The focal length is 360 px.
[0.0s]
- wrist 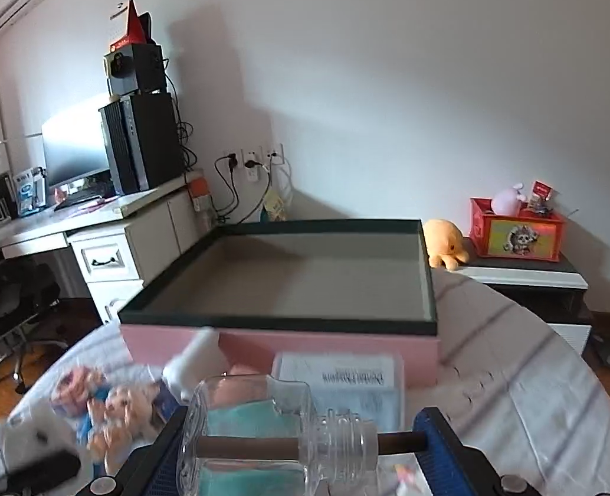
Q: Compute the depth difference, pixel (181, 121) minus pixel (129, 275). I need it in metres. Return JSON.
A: {"estimate_m": 0.33}
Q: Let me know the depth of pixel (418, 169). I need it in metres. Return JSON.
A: {"estimate_m": 1.33}
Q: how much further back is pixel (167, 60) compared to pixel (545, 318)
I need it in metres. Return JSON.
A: {"estimate_m": 0.35}
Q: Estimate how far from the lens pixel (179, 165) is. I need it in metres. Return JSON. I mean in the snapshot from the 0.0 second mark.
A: {"estimate_m": 1.41}
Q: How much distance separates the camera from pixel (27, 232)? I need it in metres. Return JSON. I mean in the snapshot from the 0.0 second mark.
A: {"estimate_m": 1.19}
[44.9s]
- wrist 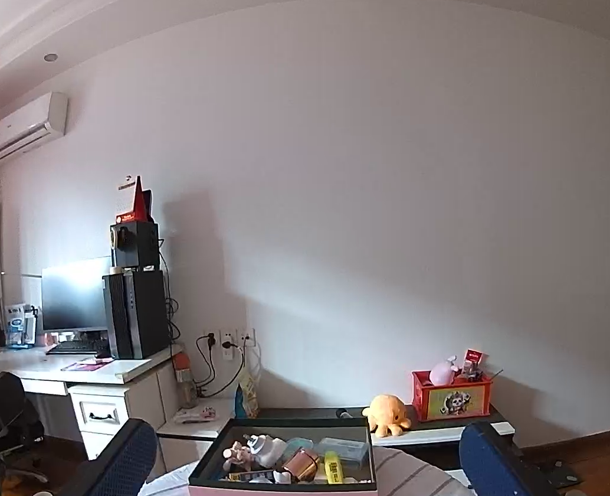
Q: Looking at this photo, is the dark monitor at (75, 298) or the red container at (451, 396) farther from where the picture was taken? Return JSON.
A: {"estimate": "dark monitor"}
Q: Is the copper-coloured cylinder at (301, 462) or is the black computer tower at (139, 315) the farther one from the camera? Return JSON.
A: {"estimate": "black computer tower"}
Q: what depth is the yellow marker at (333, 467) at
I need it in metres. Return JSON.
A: {"estimate_m": 0.48}
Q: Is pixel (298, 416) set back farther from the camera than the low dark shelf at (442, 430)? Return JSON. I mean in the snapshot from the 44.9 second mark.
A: {"estimate": true}
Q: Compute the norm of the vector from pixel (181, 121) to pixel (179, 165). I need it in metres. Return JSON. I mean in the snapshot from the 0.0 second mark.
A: {"estimate_m": 0.22}
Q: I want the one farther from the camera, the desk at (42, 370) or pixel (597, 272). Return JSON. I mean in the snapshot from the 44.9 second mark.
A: {"estimate": "pixel (597, 272)"}
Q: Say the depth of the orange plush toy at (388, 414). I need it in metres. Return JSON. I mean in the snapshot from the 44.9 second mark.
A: {"estimate_m": 1.27}
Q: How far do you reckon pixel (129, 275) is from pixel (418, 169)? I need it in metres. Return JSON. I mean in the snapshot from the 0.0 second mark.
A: {"estimate_m": 1.11}
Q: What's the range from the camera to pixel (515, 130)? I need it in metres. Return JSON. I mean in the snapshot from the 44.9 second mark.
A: {"estimate_m": 1.60}
